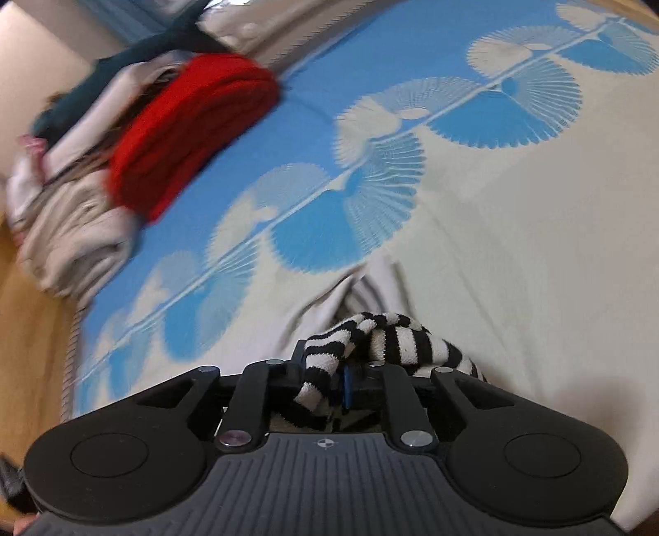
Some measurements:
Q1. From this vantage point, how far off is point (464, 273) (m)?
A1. 0.268

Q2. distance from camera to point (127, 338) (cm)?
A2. 63.1

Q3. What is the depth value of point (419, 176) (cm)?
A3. 35.1

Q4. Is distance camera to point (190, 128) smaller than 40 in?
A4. yes

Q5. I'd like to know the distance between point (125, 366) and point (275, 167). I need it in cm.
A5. 55.8

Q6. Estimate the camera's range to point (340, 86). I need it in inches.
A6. 22.9

